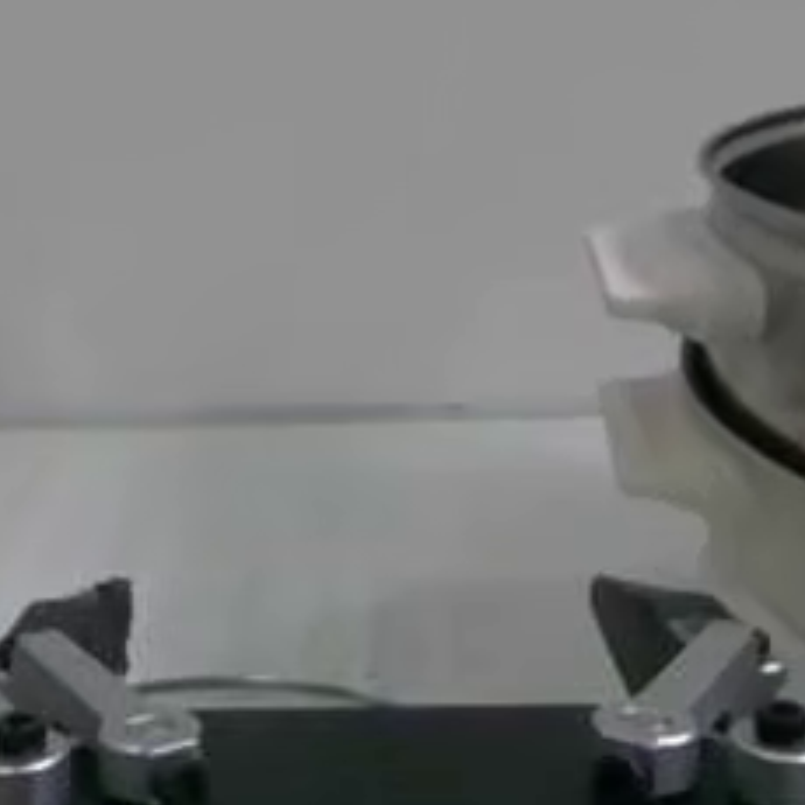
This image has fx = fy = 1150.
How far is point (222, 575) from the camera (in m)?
0.562
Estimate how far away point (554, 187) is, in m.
0.671
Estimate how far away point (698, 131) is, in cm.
65.4
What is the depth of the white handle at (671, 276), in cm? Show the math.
Physical size ≈ 4.6 cm
Opposite edges: (600, 276), (757, 276)
Apparent size = 757 - 600 = 157 px
Depth = focal length · physical size / apparent size = 1150 · 4.6 / 157 = 33.7 cm
